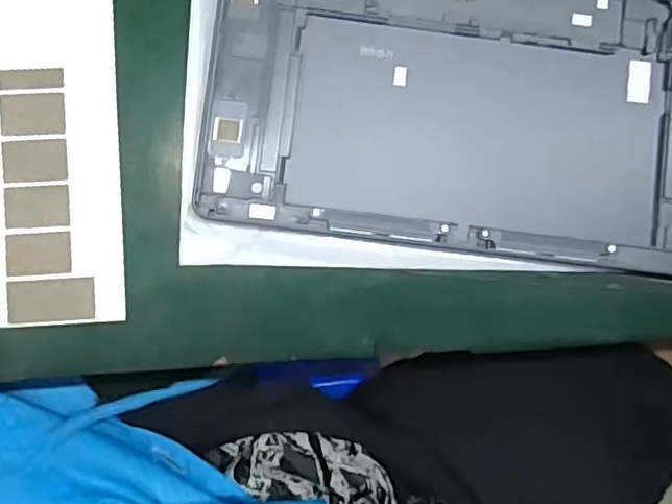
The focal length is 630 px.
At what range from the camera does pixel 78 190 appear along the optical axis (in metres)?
0.28

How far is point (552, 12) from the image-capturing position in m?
0.32

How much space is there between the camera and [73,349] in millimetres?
285

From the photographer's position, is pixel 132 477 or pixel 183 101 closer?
pixel 183 101

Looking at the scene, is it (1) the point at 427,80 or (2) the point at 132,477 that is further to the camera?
(2) the point at 132,477

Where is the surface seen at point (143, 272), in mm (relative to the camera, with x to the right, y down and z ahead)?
(-90, 10, 289)

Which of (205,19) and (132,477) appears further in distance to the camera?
(132,477)

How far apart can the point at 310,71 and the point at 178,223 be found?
9.6cm

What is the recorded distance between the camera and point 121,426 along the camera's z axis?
379 millimetres

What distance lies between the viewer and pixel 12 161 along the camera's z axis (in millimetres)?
280

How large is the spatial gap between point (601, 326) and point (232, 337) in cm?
17.7

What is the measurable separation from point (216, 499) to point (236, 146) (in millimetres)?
198

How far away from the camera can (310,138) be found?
29.8 cm

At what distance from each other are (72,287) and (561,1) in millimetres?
274

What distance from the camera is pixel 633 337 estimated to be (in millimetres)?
323

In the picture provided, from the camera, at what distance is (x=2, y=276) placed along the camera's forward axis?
279 mm

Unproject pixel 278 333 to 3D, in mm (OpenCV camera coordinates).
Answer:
(-28, 39, 302)

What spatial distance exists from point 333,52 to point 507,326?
15.6 centimetres

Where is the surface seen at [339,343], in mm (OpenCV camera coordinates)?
(1, 43, 305)

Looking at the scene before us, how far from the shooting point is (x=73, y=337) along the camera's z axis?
28.5cm

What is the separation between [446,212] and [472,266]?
0.094ft
